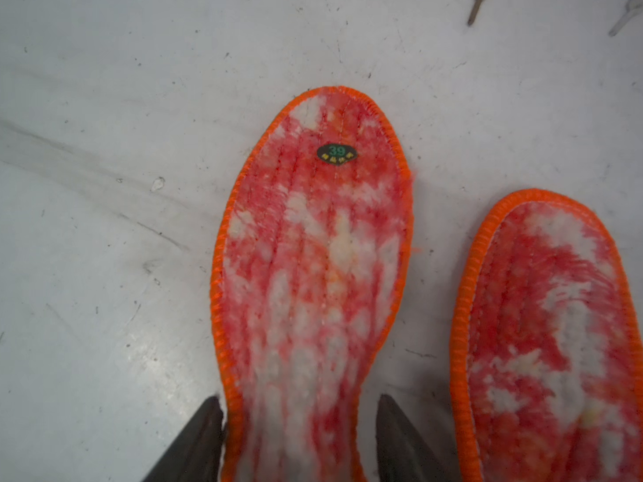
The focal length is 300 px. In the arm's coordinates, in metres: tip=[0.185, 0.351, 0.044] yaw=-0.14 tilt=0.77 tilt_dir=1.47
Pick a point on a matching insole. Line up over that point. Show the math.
Matching insole: at (551, 336)
Spot straight below the gripper: (301, 411)
Gap right in the picture: about 0.098 m
Gap up in the picture: about 0.024 m
Picture right, in the arm's axes = (cos(yaw), sin(yaw)) = (cos(-0.14), sin(-0.14)) = (0.990, -0.140)
Picture up, in the arm's axes = (-sin(yaw), cos(yaw)) = (0.140, 0.990)
Move = gap right * picture right + gap up * picture up = 0.098 * (0.990, -0.140) + 0.024 * (0.140, 0.990) = (0.100, 0.010) m
New position = tip + move = (0.185, 0.351) + (0.100, 0.010) = (0.285, 0.361) m
Length of the move = sqrt(0.100^2 + 0.010^2) = 0.100 m
Lined up before the move (within 0.02 m)? 0.100 >= 0.02, so no
